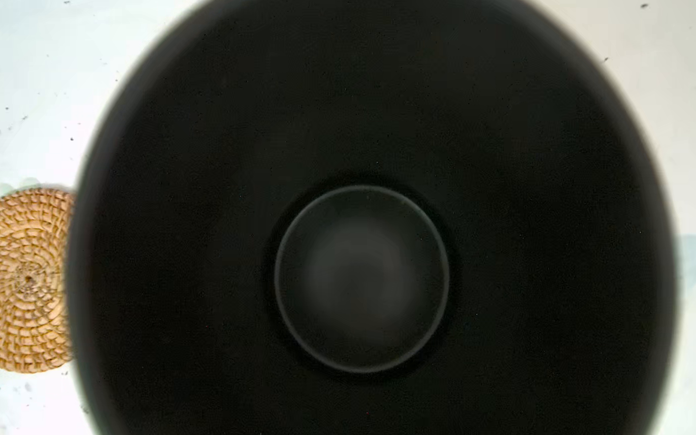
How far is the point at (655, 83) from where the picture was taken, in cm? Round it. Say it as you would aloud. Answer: twenty-one centimetres
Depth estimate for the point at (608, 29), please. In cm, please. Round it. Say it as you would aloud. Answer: twenty-two centimetres
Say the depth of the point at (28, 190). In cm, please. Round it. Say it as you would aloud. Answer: twenty-two centimetres
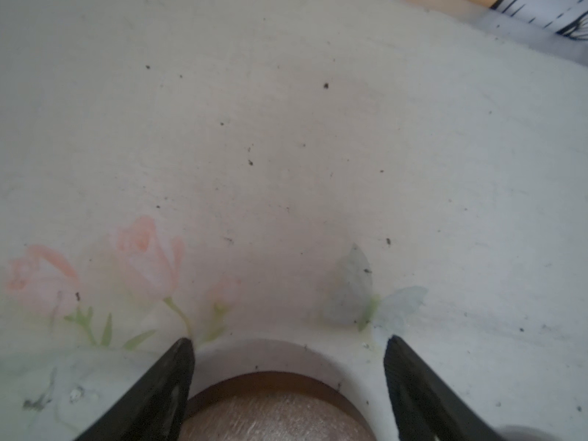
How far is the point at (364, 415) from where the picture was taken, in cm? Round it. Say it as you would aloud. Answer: eleven centimetres
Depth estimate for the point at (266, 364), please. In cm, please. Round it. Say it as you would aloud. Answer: ten centimetres
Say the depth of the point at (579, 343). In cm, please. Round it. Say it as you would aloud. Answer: twelve centimetres
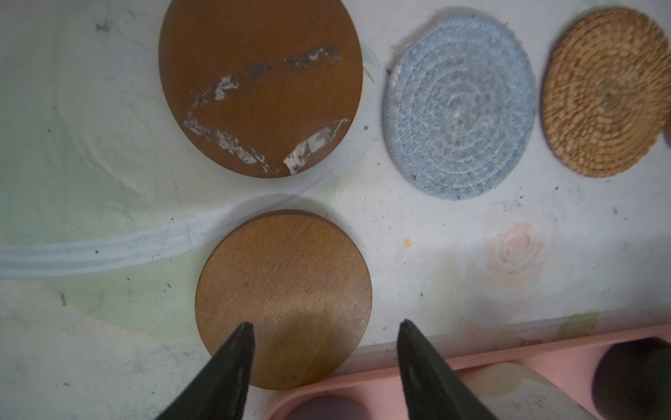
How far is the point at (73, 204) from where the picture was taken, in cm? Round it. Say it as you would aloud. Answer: thirteen centimetres
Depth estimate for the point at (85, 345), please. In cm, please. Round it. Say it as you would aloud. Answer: fifteen centimetres
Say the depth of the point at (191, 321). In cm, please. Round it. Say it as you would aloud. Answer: fifteen centimetres
